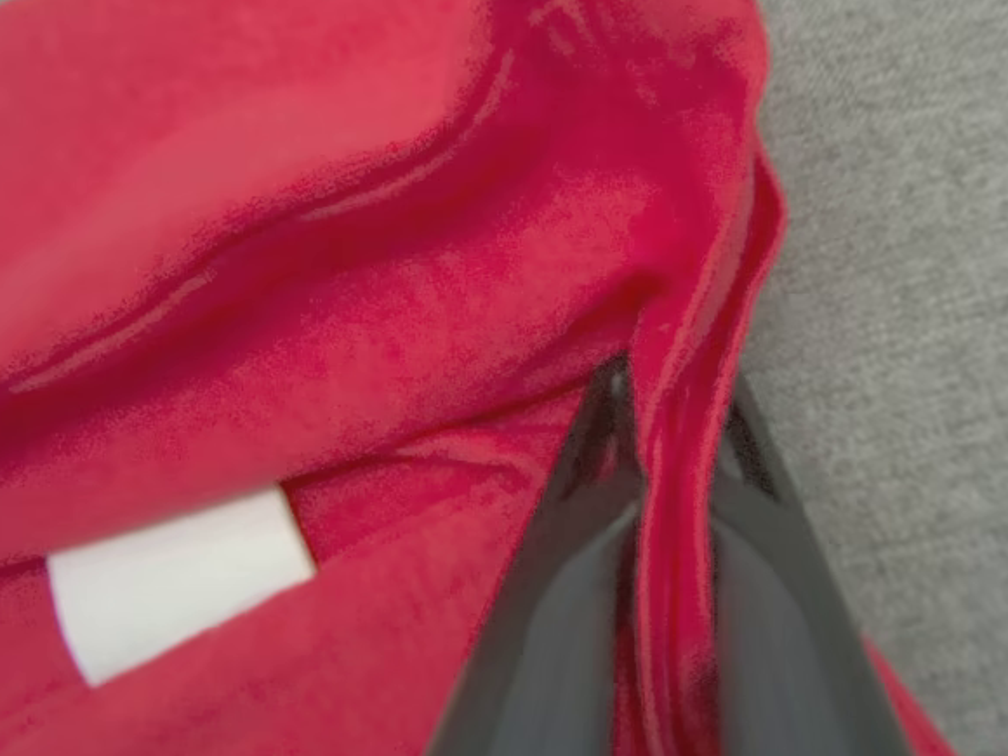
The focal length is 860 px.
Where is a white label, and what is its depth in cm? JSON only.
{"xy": [179, 577], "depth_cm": 9.2}
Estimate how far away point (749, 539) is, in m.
0.073
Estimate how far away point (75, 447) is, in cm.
9.2
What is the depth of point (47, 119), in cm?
10.4
